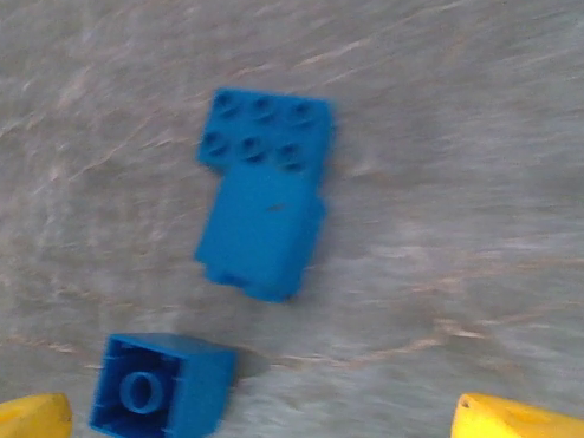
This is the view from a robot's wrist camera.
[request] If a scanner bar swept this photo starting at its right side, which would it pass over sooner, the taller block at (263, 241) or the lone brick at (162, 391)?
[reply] The taller block.
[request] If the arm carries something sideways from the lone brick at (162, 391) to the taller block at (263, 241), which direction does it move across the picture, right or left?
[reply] Right.
